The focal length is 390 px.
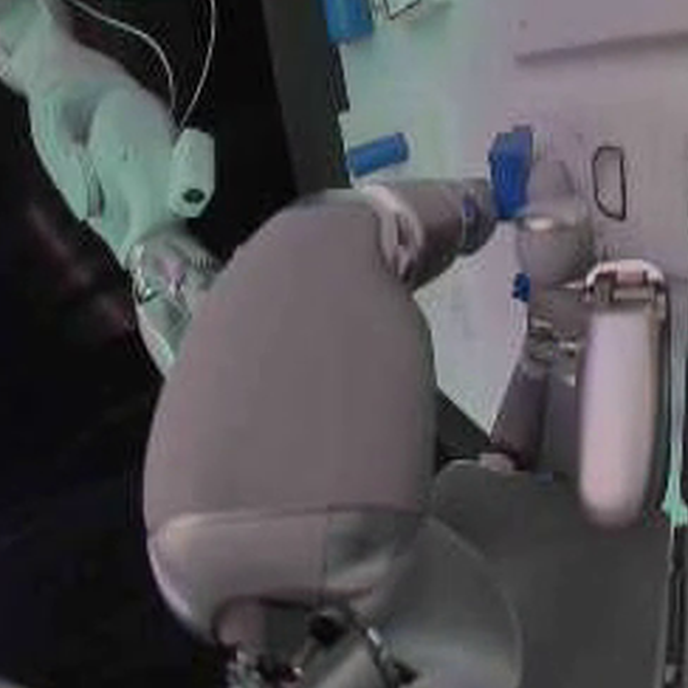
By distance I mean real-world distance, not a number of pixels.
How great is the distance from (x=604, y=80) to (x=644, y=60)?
1.7cm

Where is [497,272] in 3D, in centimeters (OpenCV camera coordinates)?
(8.4, -3.1, 19.8)

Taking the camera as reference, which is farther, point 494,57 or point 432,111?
point 432,111

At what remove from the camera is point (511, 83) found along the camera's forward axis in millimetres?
136

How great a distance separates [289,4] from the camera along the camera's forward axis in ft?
1.245

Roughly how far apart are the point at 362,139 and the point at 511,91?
16.3 centimetres

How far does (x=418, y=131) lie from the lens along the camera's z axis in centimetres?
21.4

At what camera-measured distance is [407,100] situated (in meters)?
0.215

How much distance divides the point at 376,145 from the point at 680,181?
17.2 cm

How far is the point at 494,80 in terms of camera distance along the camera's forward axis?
0.475 feet

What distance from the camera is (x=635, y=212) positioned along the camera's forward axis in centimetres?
10.0

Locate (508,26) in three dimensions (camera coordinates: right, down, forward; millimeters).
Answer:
(63, -105, 123)

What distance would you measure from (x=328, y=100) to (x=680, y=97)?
33.4 cm

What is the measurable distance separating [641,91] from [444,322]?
0.210m

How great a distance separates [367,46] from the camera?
24.3cm

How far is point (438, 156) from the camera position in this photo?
20.4 centimetres

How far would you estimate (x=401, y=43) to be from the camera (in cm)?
20.3

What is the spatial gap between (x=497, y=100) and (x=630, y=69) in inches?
2.72

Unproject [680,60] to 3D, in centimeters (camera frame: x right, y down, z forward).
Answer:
(9.7, -6.6, 6.8)
